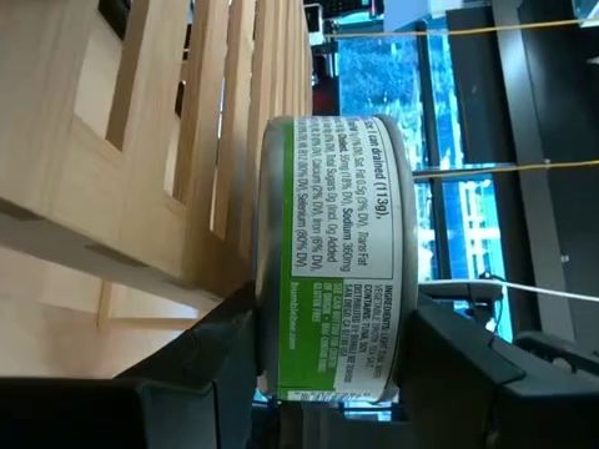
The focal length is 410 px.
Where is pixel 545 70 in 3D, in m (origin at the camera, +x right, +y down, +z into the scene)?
(1.746, -1.095, 2.967)

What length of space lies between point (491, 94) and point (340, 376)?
3.351 metres

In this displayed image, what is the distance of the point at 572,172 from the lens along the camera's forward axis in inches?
107.18

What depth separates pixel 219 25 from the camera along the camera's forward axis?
0.401 ft

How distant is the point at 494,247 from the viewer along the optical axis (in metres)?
2.723

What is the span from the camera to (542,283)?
2498mm

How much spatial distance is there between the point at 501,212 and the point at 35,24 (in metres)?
3.007

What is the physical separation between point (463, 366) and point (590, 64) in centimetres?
368.5

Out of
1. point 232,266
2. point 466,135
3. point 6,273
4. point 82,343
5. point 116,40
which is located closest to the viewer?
point 232,266

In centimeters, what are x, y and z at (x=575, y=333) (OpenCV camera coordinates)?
(159.4, 63.4, 240.9)

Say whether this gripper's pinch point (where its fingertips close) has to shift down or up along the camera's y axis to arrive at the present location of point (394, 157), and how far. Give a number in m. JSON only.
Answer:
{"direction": "up", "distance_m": 0.036}

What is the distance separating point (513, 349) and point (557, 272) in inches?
113.31

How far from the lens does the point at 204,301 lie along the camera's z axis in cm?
11.1

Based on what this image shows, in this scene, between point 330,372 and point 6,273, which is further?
point 6,273

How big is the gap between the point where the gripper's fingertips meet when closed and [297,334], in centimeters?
2.3

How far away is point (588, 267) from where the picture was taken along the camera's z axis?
2536 mm

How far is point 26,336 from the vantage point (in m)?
0.248

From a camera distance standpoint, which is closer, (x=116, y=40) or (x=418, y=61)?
(x=116, y=40)

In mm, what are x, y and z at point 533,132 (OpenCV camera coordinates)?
(1582, -622, 2828)

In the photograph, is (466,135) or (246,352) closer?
(246,352)

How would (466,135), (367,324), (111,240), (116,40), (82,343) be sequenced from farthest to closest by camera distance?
(466,135)
(116,40)
(82,343)
(367,324)
(111,240)

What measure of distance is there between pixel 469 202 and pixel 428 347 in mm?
2998

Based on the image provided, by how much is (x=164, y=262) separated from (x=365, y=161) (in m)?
0.050

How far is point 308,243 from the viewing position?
86 millimetres

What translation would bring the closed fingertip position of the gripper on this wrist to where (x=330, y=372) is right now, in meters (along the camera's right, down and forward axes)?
(0.003, 0.013, -0.019)

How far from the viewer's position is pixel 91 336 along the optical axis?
31.6 centimetres

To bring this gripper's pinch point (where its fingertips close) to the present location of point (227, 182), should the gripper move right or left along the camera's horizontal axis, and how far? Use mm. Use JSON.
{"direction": "left", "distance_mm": 25}
